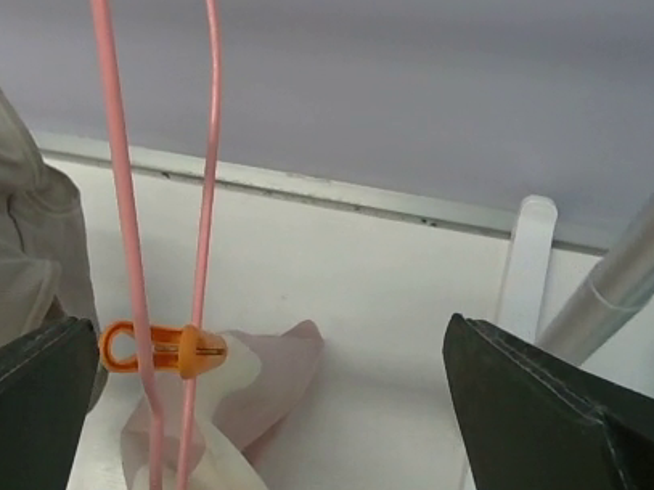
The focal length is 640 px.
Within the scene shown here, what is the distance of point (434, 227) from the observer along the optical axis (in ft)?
1.833

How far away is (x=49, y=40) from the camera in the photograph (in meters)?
0.493

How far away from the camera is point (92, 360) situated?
15.0cm

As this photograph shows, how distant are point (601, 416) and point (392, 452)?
40.7 centimetres

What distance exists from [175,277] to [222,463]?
0.948 feet

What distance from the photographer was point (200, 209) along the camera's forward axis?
1.860 ft

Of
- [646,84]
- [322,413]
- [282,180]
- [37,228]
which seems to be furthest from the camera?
[282,180]

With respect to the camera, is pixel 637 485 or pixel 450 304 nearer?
pixel 637 485

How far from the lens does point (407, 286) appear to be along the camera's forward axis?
0.533 m

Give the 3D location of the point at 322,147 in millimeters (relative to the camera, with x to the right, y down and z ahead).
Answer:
(-5, -85, 550)

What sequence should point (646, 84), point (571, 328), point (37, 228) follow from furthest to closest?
point (646, 84) > point (37, 228) > point (571, 328)

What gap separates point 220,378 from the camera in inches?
10.50

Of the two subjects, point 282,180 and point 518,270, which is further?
point 282,180

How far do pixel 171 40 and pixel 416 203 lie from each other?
25.3 centimetres

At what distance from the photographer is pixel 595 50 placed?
40.2 cm

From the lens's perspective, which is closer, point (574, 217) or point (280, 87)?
point (280, 87)

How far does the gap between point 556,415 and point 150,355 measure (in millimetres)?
138

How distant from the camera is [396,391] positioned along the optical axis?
0.494m

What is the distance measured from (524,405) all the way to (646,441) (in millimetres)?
32

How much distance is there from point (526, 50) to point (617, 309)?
0.216 m

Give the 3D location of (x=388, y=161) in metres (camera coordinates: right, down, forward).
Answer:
(0.051, -0.071, 0.546)

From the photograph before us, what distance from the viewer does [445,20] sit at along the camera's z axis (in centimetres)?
40.1

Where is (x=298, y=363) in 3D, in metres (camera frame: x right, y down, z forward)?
(-0.020, 0.080, 0.429)
